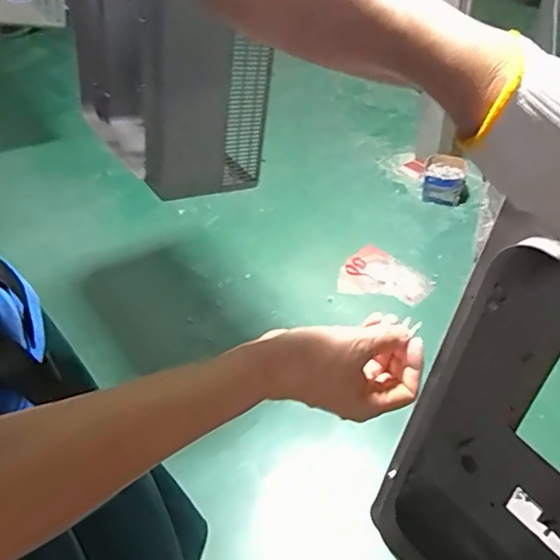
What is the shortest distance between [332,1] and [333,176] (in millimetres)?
1724

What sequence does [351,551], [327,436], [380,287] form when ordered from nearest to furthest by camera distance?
1. [351,551]
2. [327,436]
3. [380,287]

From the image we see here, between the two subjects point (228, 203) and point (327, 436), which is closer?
point (327, 436)

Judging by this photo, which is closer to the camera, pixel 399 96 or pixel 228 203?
pixel 228 203

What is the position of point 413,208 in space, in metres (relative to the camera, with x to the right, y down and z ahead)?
(0.464, -0.250, 1.810)

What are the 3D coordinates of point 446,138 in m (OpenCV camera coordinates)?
(0.572, -0.490, 1.777)

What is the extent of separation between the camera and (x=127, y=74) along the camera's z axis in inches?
47.80

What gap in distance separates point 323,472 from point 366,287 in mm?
587

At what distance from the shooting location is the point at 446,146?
1798 millimetres

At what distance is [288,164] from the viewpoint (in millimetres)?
2042

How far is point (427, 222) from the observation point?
175.8 cm

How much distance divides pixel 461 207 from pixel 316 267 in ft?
1.826

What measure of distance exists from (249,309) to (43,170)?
3.384 feet

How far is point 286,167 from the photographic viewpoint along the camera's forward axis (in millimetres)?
2029

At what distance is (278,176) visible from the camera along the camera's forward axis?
1.993 m

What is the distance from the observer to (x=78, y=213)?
194.8cm

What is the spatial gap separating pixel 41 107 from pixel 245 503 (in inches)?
70.40

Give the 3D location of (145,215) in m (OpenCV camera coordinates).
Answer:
(-0.430, -0.219, 1.931)

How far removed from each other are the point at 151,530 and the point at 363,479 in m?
0.501

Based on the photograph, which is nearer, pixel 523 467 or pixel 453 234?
pixel 523 467

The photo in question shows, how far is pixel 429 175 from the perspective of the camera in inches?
71.10

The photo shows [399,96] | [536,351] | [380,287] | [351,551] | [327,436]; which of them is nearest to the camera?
[536,351]

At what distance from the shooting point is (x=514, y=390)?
55.6 cm
